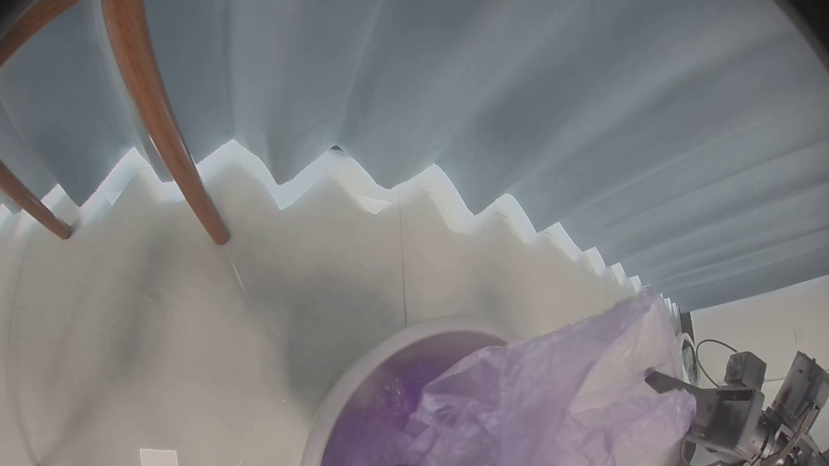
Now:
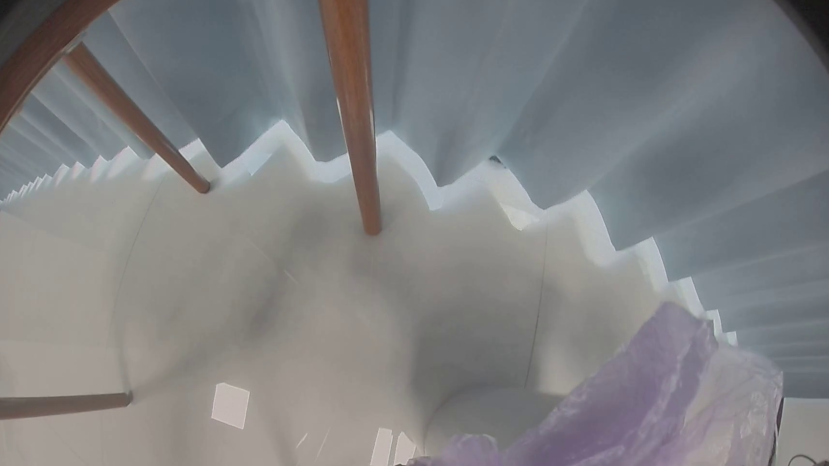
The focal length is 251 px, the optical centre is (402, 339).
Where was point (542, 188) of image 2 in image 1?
[385, 169]
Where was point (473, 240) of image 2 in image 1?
[326, 230]
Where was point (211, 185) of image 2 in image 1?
[72, 228]
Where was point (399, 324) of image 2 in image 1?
[263, 327]
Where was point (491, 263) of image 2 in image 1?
[347, 249]
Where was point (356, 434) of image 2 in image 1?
[249, 450]
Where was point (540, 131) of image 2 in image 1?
[371, 112]
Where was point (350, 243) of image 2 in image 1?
[203, 258]
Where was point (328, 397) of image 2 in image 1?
[211, 419]
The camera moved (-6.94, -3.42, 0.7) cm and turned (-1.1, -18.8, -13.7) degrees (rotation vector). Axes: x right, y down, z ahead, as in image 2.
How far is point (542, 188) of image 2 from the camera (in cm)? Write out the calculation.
In image 1: (385, 169)
Lens distortion: too large to triangulate
Depth ~ 33.4 cm
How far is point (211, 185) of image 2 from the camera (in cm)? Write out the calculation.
In image 1: (72, 228)
Lens distortion: too large to triangulate
Depth ~ 36.7 cm
